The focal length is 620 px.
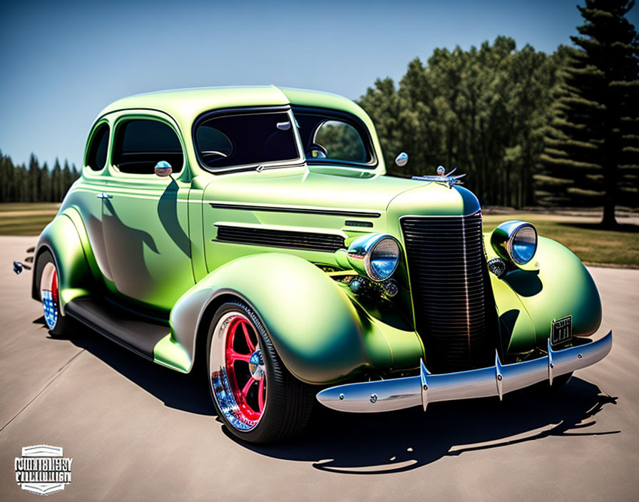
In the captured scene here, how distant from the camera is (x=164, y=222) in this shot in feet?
15.0

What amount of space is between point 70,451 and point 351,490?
1585mm

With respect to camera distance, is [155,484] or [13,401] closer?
[155,484]

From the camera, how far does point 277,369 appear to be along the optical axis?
3166 millimetres

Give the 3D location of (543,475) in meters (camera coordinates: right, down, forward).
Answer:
(1.12, 1.13, 3.09)

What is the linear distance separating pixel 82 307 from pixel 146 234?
1.00 meters

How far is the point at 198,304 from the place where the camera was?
145 inches

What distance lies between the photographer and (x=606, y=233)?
2230 centimetres

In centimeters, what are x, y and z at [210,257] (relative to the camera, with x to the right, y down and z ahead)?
(-76, 5, 427)

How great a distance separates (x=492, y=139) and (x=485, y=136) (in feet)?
1.88

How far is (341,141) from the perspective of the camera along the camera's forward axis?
6.15 meters

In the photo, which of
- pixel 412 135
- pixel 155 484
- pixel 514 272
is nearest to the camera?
pixel 155 484

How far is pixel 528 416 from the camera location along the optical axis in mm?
3908

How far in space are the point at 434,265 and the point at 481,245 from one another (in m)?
0.40

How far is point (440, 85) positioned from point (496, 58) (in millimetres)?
8765

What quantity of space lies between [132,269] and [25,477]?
211 cm

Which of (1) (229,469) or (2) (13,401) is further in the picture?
(2) (13,401)

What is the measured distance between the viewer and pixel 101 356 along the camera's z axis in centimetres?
522

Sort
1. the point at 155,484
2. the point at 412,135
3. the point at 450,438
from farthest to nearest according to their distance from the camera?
1. the point at 412,135
2. the point at 450,438
3. the point at 155,484

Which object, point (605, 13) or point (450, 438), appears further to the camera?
point (605, 13)

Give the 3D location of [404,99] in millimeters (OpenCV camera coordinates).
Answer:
(5686, -10196, 41500)

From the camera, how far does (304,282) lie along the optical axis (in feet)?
10.6

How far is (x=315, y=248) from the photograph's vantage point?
3787 mm
